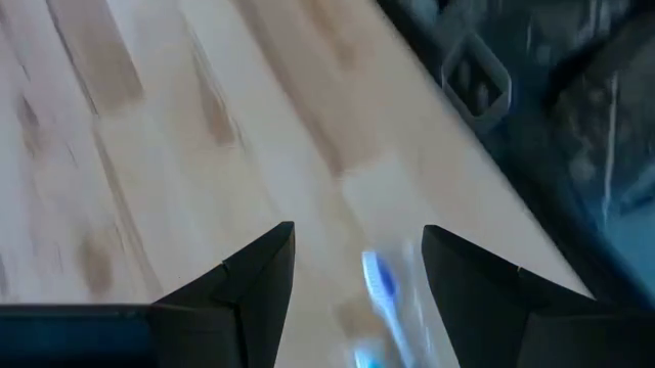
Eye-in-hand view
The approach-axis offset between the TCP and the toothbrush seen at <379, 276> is 72 millimetres.
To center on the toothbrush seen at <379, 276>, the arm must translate right.
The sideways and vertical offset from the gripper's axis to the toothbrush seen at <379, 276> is 19 millimetres to the right and 63 millimetres down.
